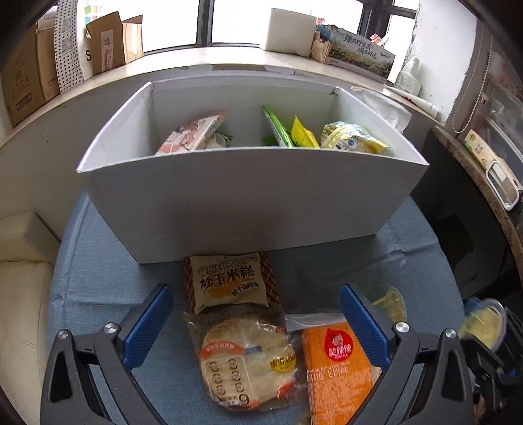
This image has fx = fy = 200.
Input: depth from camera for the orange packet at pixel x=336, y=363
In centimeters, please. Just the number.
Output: 11.8
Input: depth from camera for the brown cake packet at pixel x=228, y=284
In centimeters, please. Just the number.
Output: 15.9
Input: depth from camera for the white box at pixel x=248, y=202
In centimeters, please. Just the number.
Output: 13.4
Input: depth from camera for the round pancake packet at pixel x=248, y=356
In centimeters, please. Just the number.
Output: 12.5
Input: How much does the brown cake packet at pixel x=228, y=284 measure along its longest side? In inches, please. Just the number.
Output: 3.1
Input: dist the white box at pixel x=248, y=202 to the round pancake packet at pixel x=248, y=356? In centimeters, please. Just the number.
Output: 11.2
